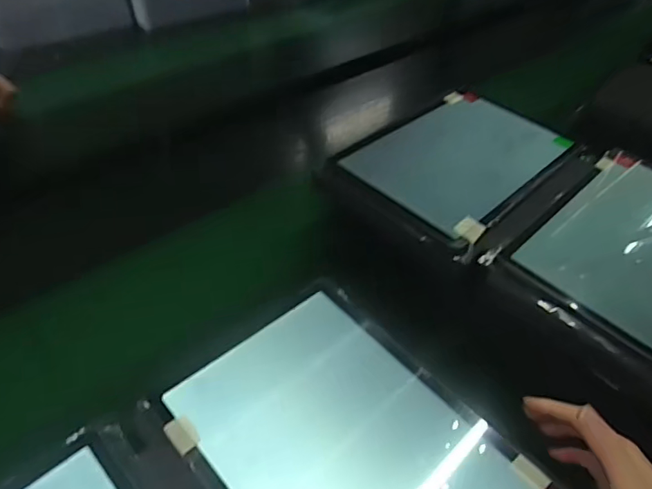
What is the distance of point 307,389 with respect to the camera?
3.306 feet

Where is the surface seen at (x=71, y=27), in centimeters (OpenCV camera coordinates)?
(-46.8, -40.1, 95.3)

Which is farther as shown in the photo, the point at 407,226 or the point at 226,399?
the point at 226,399

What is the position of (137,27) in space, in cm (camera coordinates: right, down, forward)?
(-36.8, -42.4, 100.4)

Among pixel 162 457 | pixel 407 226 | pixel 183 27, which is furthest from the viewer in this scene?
pixel 183 27

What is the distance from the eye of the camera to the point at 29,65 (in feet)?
3.099

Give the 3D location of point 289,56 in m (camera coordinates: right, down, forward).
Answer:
(-0.072, -0.382, 1.027)

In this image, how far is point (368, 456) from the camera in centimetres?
98.3

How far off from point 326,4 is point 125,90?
463mm

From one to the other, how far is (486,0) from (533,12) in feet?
0.464

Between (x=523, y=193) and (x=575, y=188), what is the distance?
0.183 feet

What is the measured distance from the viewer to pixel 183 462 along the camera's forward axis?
12.79 inches

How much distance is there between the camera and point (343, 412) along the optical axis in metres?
0.999

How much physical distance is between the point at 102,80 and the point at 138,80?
66 millimetres

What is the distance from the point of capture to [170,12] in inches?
38.72

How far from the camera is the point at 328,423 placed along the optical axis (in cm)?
100.3

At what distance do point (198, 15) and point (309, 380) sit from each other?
0.766 meters

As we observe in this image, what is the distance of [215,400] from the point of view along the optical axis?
3.204 ft

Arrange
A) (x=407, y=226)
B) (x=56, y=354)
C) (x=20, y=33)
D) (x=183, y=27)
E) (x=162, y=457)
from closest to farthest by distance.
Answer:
(x=162, y=457) < (x=407, y=226) < (x=56, y=354) < (x=20, y=33) < (x=183, y=27)

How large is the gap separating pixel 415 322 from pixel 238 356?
1.976ft

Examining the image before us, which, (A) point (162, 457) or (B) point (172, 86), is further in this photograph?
(B) point (172, 86)

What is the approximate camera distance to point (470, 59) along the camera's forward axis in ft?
4.612

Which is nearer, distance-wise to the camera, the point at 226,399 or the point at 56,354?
the point at 56,354
